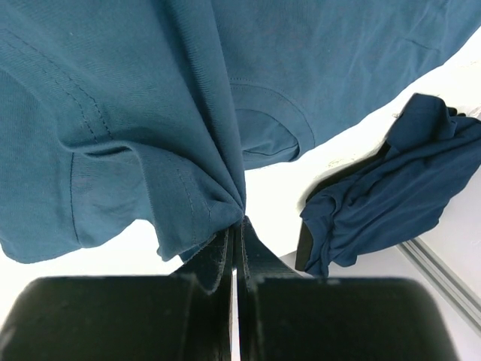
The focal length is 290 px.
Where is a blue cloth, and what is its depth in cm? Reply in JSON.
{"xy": [385, 204], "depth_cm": 34.7}
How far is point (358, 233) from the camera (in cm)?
38.3
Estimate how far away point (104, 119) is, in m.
0.16
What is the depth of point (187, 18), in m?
0.14
